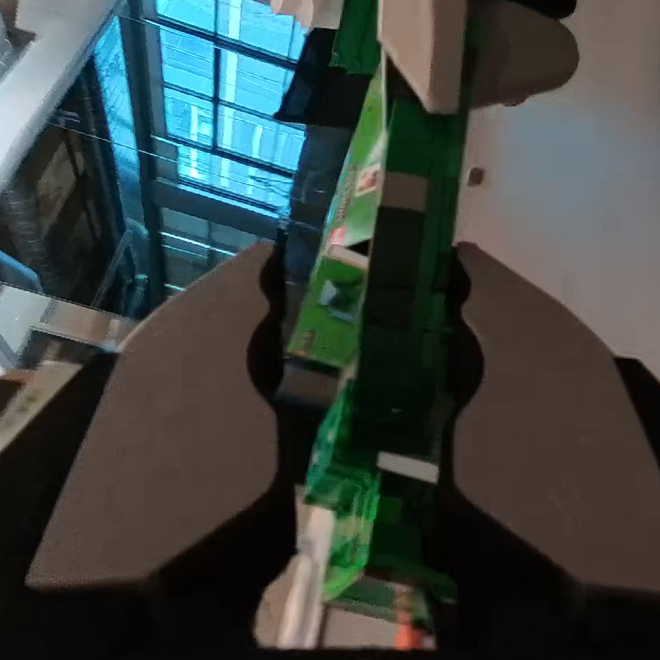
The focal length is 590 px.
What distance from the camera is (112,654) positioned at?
6.0 cm

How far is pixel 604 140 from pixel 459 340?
0.145m

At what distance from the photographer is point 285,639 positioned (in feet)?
1.671

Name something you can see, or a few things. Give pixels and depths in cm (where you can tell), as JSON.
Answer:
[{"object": "green lego panel", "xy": [406, 272], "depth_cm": 11.9}, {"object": "window", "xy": [224, 105]}]

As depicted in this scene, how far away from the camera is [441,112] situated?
0.116 metres

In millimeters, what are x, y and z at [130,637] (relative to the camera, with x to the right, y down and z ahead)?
(-20, 31, 64)

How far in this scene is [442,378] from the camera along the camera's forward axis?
4.67 inches

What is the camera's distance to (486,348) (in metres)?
0.094

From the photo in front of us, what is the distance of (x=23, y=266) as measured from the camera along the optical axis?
164.05 inches

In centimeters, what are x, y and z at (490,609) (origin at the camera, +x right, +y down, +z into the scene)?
(2.1, 3.5, 7.5)

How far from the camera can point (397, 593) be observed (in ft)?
0.607

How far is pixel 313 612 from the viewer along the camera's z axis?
47.0 centimetres
